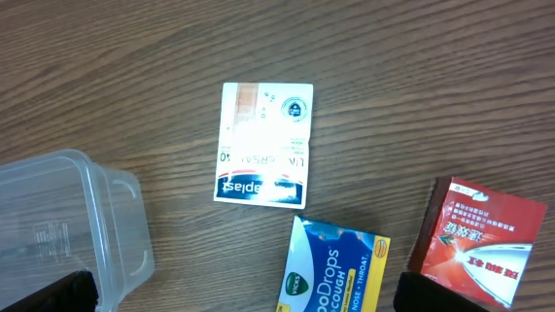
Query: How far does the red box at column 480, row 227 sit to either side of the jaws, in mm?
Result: Right 190 mm
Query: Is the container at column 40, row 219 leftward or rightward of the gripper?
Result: Left
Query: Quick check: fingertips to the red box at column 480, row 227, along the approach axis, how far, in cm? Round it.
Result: 14 cm
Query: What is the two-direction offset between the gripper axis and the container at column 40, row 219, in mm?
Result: Left 222 mm, then down 117 mm
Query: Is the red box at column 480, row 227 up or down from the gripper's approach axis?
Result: Down
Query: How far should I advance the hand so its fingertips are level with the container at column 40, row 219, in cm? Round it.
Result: 22 cm
